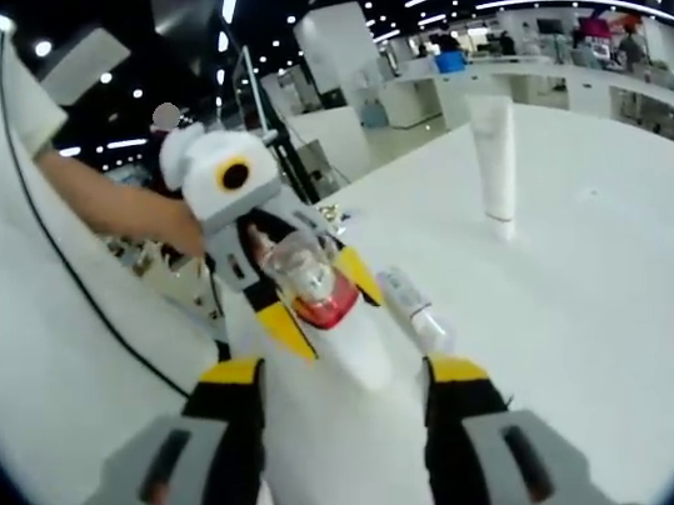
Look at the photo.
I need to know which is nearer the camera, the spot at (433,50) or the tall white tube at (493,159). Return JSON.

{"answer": "tall white tube at (493,159)"}

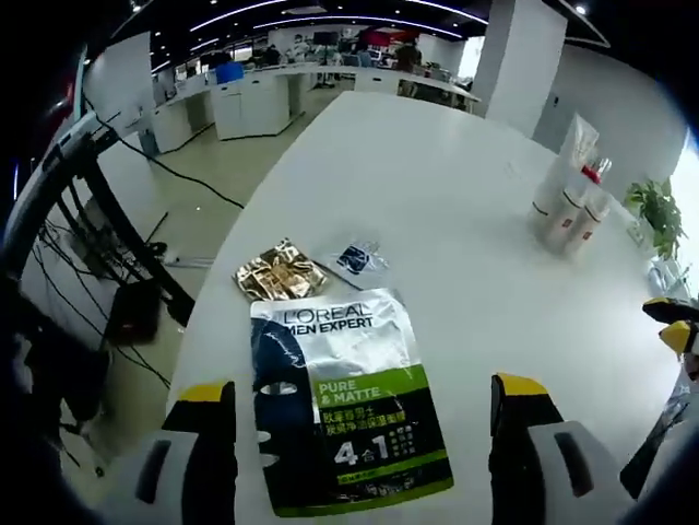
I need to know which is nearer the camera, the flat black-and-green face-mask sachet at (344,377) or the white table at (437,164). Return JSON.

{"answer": "flat black-and-green face-mask sachet"}

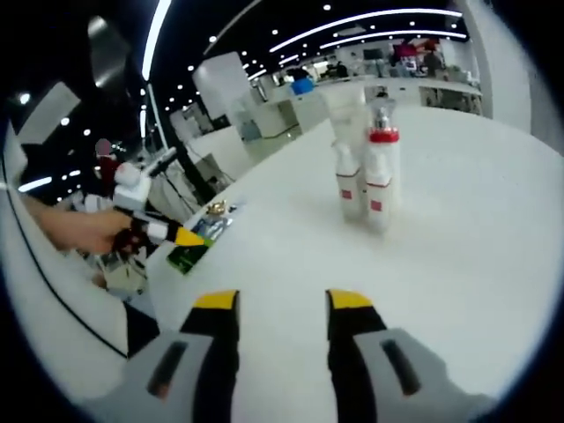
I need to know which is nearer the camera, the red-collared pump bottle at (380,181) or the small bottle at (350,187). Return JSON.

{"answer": "red-collared pump bottle"}

